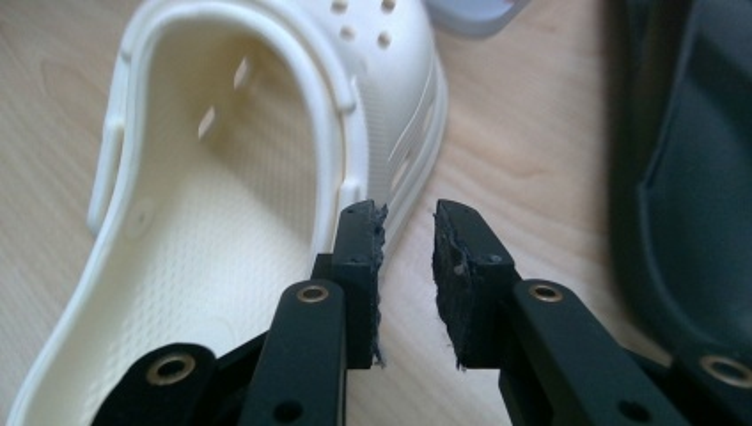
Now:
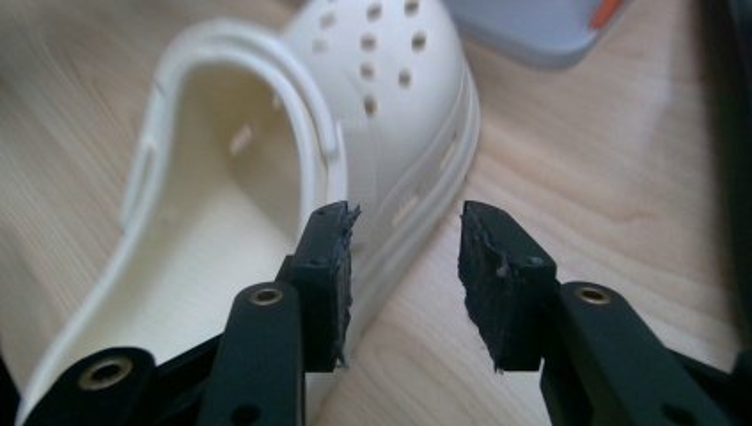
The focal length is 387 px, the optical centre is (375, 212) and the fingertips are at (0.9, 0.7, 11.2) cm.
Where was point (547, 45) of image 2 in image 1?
[467, 13]
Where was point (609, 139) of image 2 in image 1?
[517, 102]
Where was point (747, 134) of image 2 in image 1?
[629, 98]
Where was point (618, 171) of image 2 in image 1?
[522, 131]
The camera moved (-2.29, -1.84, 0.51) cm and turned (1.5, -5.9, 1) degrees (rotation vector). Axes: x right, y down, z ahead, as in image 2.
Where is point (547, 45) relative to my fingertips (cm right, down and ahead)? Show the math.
In image 1: (467, 13)
Lens distortion: small
Corrected for the turn = (467, 13) rotated by (-1.5, 5.9, -1) degrees = (505, 18)
Parallax in x = 505 − 547 = -42 px
Pixels from centre = 505 − 375 = 130 px
Depth = (focal length × move right − pixels from centre × move ahead) / parallax = (387 × (-2.29) − 130 × 0.51) / (-42) = (-886.23 − 66.3) / (-42) = -952.53 / (-42) = 22.7 cm
Right of the camera ≈ 10.2 cm
Down from the camera ≈ -9.9 cm
From the fingertips = (right, down, depth) − fingertips = (10.2, -9.9, 22.7) − (0.9, 0.7, 11.2) = (9.3, -10.6, 11.5) cm
Would closing now pinch that exact spot? no
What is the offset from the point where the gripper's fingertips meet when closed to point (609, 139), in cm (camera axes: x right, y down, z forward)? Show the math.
In image 1: (517, 102)
Lens distortion: small
Corrected for the turn = (517, 102) rotated by (-1.5, 5.9, -1) degrees = (561, 105)
Parallax in x = 561 − 609 = -48 px
Pixels from centre = 561 − 375 = 186 px
Depth = (focal length × move right − pixels from centre × move ahead) / parallax = (387 × (-2.29) − 186 × 0.51) / (-48) = (-886.23 − 94.86) / (-48) = -981.09 / (-48) = 20.4 cm
Right of the camera ≈ 12.5 cm
Down from the camera ≈ -3.9 cm
From the fingertips = (right, down, depth) − fingertips = (12.5, -3.9, 20.4) − (0.9, 0.7, 11.2) = (11.6, -4.6, 9.2) cm
Would closing now pinch that exact spot? no
